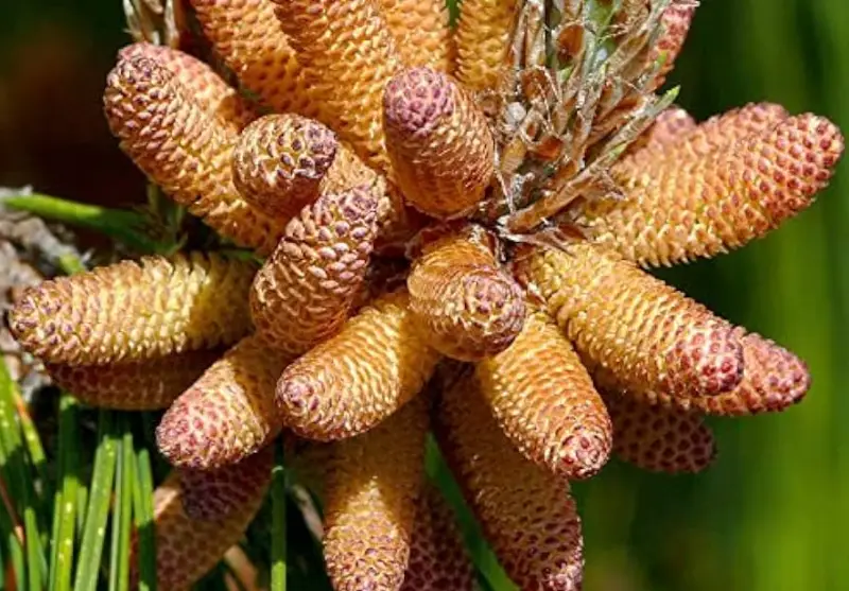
distance from camera to the yellow pine cone near (717, 193)? Answer in a sentence.
The camera sees the yellow pine cone near (717, 193) at a depth of 9.3 in.
Give me the depth of the spot at pixel (173, 9). Answer in a sentence.
From the viewpoint of this photo, the spot at pixel (173, 9) is 9.8 in away.
The spot at pixel (594, 296) is how far from the camera? Answer in a sentence.
The distance from the camera to the spot at pixel (594, 296) comes out to 9.1 in.
What depth does the camera see the tan scaly cone near (136, 310) at? Answer in a sentence.
The distance from the camera to the tan scaly cone near (136, 310) is 9.1 in.
19 in: is the spot at pixel (373, 52) farther than that from the camera? Reply YES or NO.
NO
Compute the depth of the spot at pixel (574, 249) in camera coordinates. Answer in a sentence.
The image puts the spot at pixel (574, 249) at a depth of 9.3 in.
